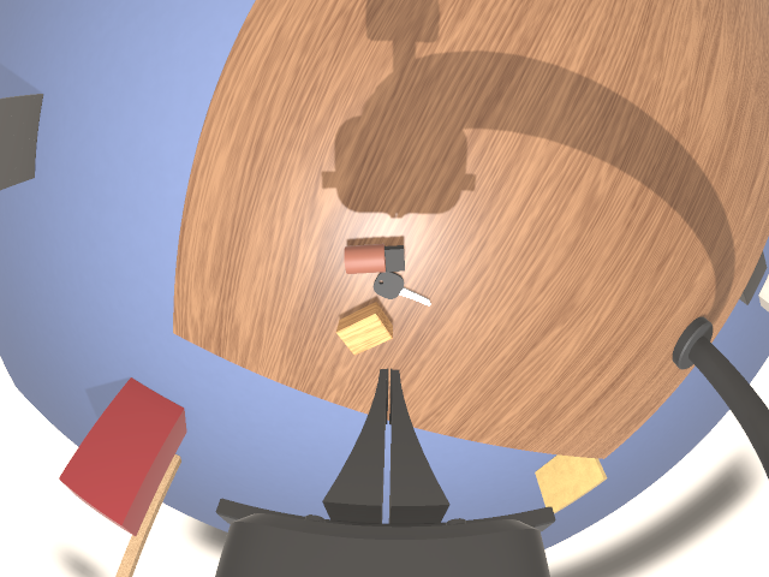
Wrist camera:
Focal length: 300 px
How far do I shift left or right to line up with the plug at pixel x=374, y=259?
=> left: 1.3 centimeters
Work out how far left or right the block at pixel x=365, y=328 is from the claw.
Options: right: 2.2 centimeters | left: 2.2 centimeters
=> left: 2.2 centimeters
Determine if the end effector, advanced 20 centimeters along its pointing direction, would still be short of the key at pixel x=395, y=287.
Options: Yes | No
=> No
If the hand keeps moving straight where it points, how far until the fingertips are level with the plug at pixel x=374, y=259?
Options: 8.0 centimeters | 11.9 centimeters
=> 11.9 centimeters
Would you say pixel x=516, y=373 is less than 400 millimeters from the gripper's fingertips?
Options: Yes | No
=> Yes
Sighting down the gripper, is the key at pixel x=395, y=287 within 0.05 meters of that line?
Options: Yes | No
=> Yes
